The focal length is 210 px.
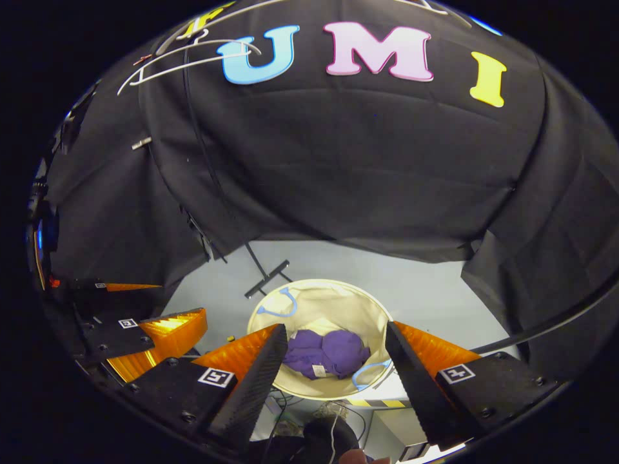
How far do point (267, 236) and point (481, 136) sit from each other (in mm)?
1270

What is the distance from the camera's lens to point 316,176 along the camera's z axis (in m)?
0.811

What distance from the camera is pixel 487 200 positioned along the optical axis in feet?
2.330

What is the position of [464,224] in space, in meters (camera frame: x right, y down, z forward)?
(0.794, -0.050, 0.854)

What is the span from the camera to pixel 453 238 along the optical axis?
94.7 cm

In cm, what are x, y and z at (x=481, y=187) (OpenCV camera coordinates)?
(75.2, -23.7, 66.9)

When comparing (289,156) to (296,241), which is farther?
(296,241)

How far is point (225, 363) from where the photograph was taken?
8.3 centimetres

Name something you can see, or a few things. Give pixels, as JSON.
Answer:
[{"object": "white hanger", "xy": [189, 55]}]

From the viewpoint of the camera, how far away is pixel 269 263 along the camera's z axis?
1234 mm

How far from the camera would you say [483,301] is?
0.788 m

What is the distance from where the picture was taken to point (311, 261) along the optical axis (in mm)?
1194

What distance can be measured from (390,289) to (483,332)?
0.644 metres

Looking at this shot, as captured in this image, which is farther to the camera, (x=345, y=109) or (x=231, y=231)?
(x=231, y=231)

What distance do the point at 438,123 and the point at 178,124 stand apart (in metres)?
1.045

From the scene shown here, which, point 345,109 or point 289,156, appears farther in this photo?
point 289,156

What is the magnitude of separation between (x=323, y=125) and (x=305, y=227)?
0.641 metres

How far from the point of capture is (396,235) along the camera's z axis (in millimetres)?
1011
